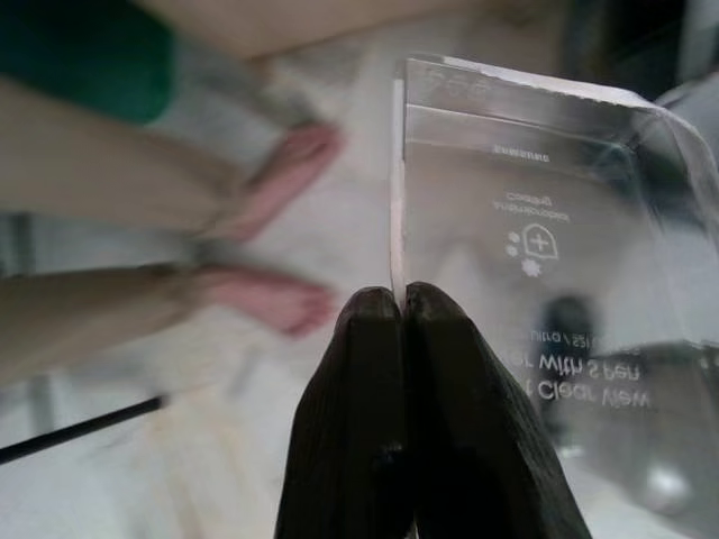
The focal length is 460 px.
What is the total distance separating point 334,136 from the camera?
672 millimetres

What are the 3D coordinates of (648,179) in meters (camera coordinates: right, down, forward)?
(0.095, -0.029, 0.150)

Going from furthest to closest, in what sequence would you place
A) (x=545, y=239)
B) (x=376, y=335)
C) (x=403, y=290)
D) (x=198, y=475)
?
(x=198, y=475)
(x=545, y=239)
(x=403, y=290)
(x=376, y=335)

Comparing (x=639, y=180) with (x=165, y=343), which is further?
(x=165, y=343)

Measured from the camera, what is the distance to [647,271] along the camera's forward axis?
0.136 meters

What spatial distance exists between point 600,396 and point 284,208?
0.652m

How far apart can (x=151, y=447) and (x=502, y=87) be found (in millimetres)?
893

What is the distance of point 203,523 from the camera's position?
799 mm

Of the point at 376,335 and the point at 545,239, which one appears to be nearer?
the point at 376,335

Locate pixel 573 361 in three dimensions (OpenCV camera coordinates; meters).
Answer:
(0.053, 0.024, 0.113)

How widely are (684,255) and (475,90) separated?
0.274 ft

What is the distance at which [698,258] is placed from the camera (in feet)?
0.464

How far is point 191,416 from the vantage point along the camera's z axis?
798 millimetres

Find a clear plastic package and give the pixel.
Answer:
(540,282)

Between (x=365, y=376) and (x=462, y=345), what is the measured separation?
0.017 m

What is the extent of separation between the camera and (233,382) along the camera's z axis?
2.528 ft

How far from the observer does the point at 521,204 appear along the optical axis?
137 millimetres

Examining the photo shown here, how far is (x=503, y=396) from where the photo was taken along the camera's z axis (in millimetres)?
64
